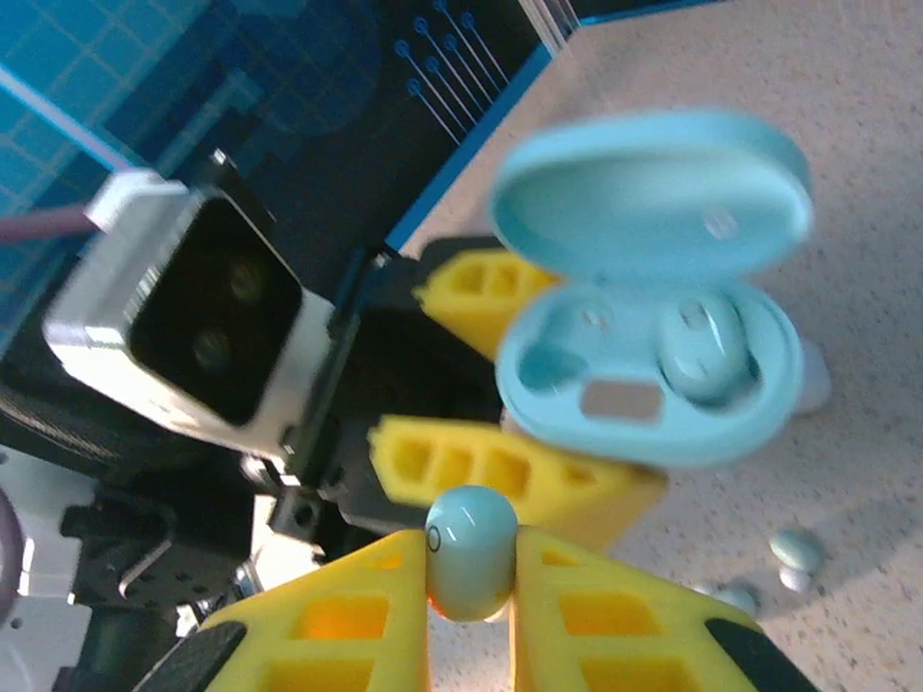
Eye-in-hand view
The range from the camera to the blue earbud at pixel (703, 352) is 4 in.
